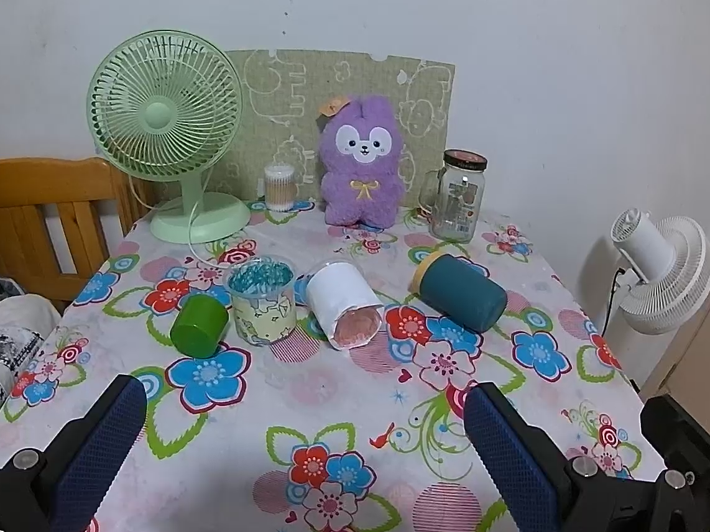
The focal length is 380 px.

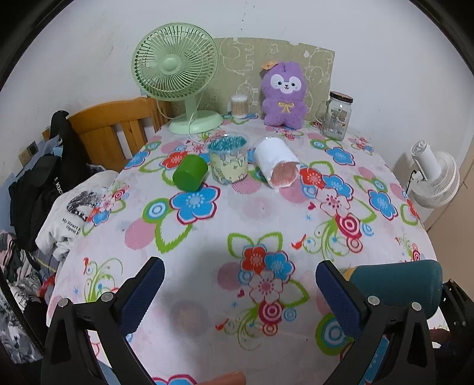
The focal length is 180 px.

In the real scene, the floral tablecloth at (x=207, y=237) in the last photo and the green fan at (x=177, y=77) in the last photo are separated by 36.6 centimeters, point to point.
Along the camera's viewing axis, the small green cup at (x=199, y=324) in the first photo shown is 36.1 centimeters out.
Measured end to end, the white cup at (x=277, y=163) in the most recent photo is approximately 9.4 centimeters.
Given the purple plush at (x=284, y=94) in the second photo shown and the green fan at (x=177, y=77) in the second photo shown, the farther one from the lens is the purple plush.
